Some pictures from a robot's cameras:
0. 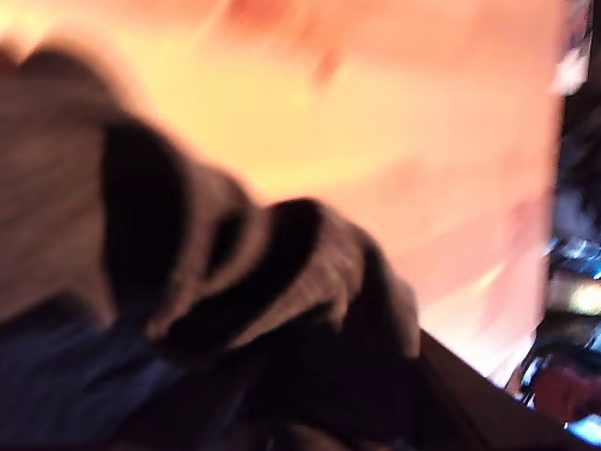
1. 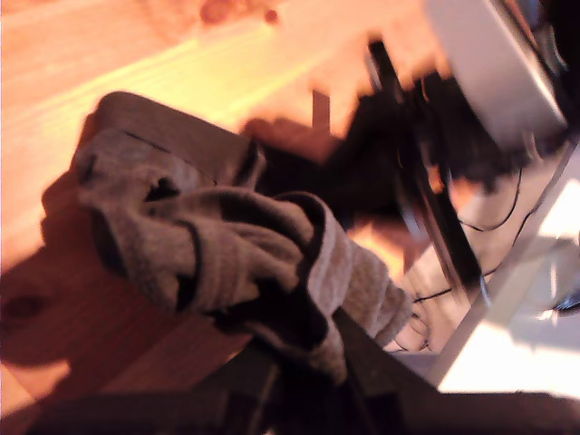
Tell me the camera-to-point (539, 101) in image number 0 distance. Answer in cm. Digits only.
45.5
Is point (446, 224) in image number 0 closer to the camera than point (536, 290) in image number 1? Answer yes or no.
Yes.
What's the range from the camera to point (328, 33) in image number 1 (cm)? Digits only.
33.7
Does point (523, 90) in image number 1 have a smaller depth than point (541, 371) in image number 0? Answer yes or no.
Yes.
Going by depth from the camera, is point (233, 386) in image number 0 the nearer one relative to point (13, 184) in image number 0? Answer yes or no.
Yes.
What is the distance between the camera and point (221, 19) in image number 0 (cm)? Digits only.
18.8
